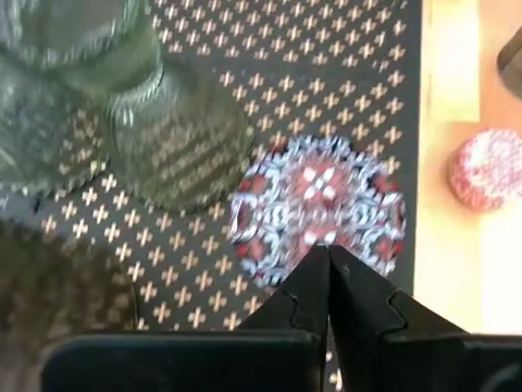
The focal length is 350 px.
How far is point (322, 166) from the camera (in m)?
0.128
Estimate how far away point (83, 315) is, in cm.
12.1
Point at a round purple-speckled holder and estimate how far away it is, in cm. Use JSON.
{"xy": [320, 210], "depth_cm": 12.3}
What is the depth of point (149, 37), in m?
0.101
